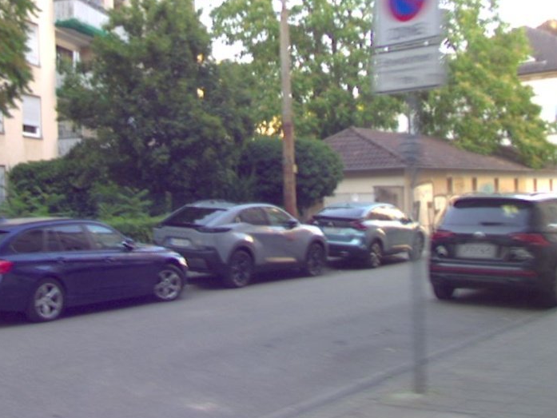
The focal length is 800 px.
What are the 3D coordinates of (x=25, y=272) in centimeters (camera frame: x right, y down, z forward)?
(-346, 84, 1058)

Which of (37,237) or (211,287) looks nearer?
(37,237)

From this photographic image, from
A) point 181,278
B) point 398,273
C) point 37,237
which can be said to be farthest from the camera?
point 398,273

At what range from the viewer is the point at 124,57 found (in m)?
20.2

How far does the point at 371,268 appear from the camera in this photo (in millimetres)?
19495

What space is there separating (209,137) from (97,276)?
8901 millimetres

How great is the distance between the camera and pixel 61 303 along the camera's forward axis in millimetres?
11129

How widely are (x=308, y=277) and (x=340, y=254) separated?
6.83ft

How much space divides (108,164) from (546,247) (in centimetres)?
1294

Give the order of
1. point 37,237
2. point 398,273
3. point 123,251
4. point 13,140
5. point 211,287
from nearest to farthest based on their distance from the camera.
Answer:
point 37,237 < point 123,251 < point 211,287 < point 398,273 < point 13,140

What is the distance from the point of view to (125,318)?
11829mm

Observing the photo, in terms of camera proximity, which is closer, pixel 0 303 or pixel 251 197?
pixel 0 303

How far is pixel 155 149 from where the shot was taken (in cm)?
2121

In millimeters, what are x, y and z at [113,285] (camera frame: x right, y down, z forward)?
(-2541, 1157, 12097)

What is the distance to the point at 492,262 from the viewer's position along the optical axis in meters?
11.7

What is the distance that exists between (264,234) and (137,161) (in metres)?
7.16

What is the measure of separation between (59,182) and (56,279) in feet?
55.8

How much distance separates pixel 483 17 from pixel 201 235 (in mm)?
9693

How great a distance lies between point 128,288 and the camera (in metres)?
12.3

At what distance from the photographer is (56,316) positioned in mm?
10994

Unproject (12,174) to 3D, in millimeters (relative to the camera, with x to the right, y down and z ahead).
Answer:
(-9724, -1234, 28217)

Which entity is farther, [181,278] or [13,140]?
[13,140]

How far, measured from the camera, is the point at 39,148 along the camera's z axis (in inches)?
1204
